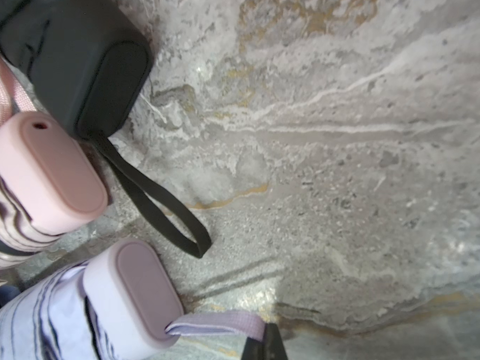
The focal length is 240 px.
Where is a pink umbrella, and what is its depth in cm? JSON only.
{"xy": [24, 186], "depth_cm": 11.1}
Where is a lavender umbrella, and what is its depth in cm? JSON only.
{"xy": [60, 336], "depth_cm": 11.7}
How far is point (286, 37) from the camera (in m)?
0.087
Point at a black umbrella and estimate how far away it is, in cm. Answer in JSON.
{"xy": [79, 58], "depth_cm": 9.1}
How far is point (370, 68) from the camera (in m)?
0.079
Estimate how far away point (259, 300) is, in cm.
11.1
